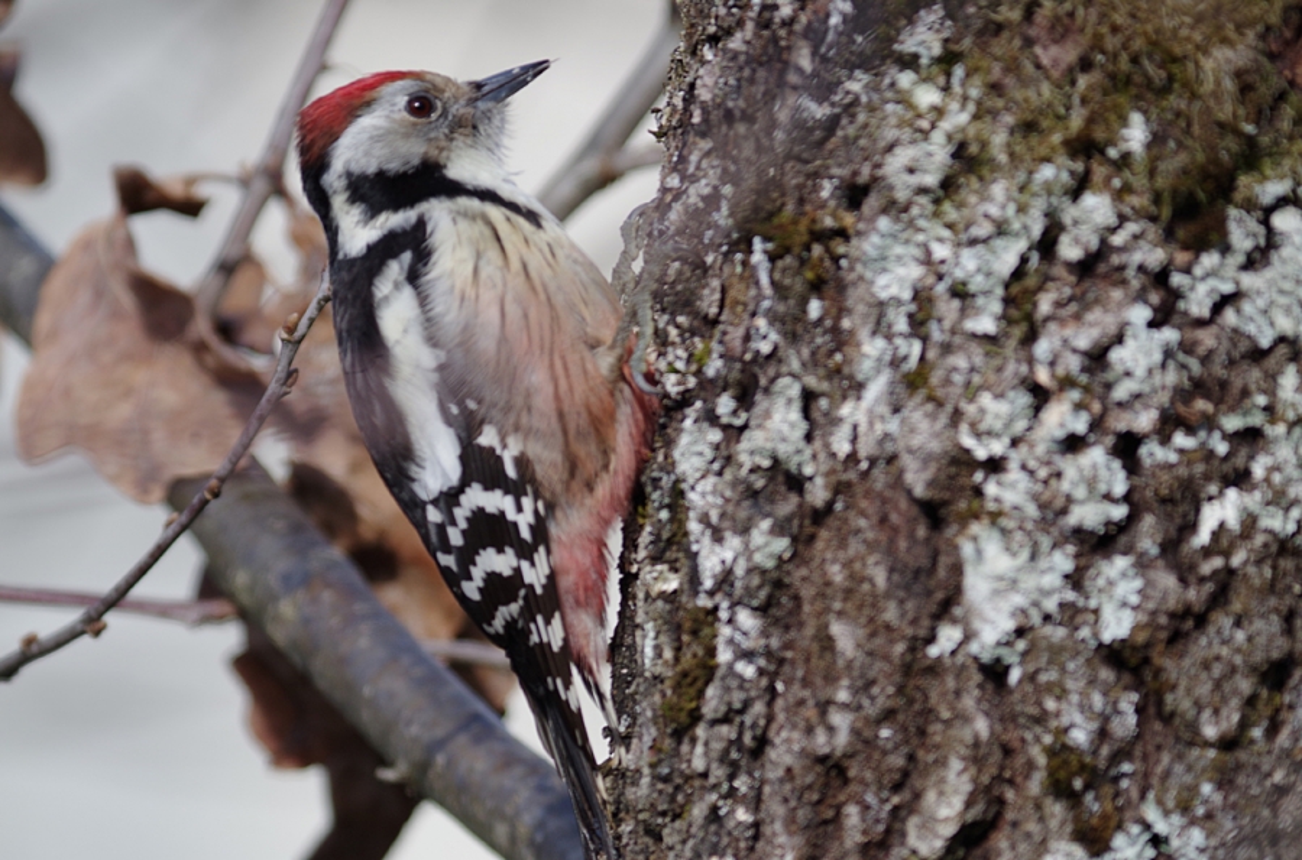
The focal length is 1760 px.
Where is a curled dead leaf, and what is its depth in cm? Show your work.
Pixel: (125, 372)
Edge pixels: (67, 253), (177, 476)
Size in the image = sqrt((177 - 67)^2 + (476 - 253)^2) = 249 px
Physical size ≈ 6.0 cm
Depth = focal length * physical size / size in the image = 1760 * 6.0 / 249 = 42.4 cm
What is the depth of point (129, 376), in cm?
42.5
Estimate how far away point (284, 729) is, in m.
0.444
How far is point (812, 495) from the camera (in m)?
0.263
